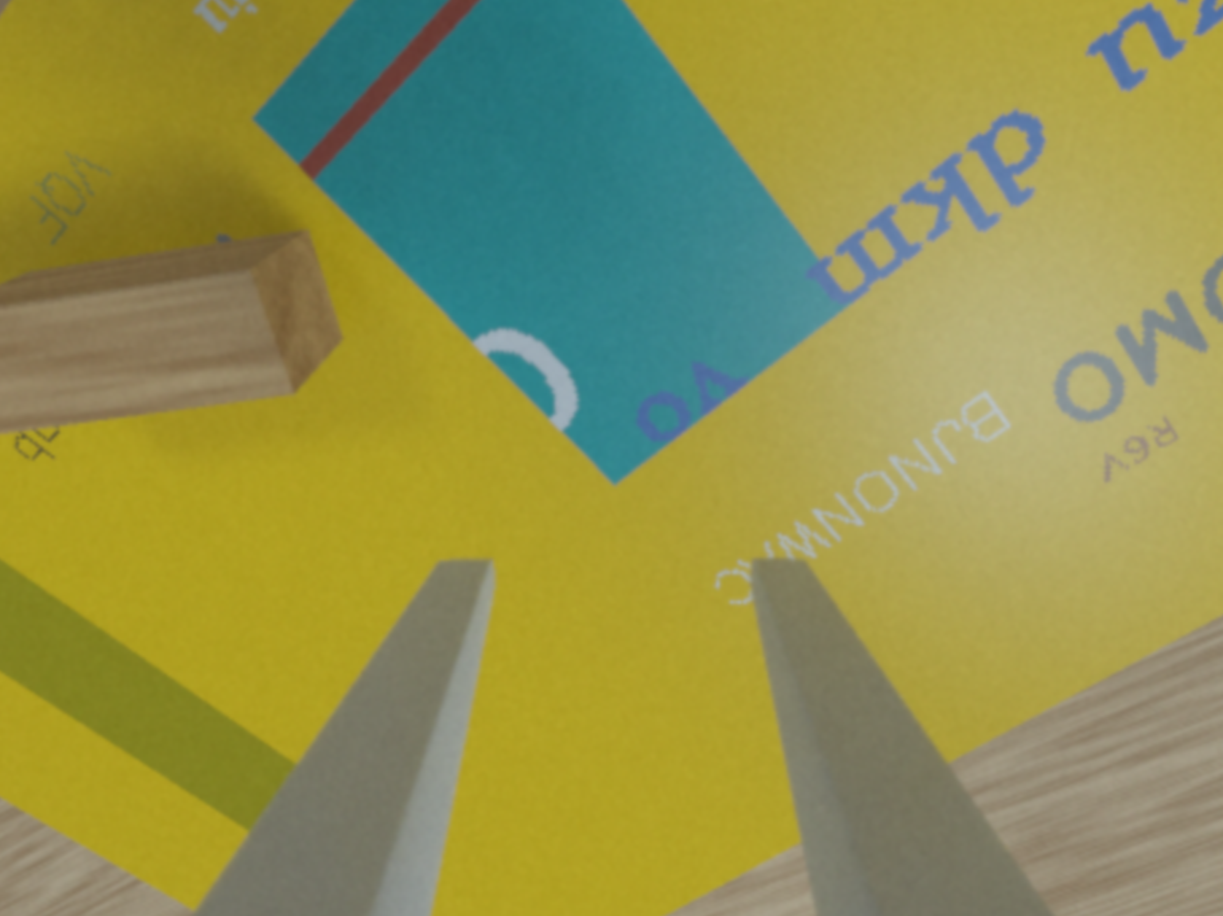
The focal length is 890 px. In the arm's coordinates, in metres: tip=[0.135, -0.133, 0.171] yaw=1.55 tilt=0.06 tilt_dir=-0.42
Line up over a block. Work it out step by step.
Block: at (144, 332)
Where the gripper would land: (630, 360)
Error right in the image ≈ -0.082 m
Error up in the image ≈ 0.015 m
Image right, in the arm's axes = (cos(yaw), sin(yaw)) = (cos(1.55), sin(1.55)) = (0.021, 1.000)
Image up, in the arm's axes = (-sin(yaw), cos(yaw)) = (-1.000, 0.021)
Move = error right × image right + error up × image up = -0.082 × (0.021, 1.000) + 0.015 × (-1.000, 0.021) = (-0.017, -0.082) m
Target = tip + move = (0.135, -0.133) + (-0.017, -0.082) = (0.118, -0.215) m
Length of the move = √((-0.017)² + (-0.082)²) = 0.084 m
Already lined up (within 0.02 m)? 0.084 ≥ 0.02, so no
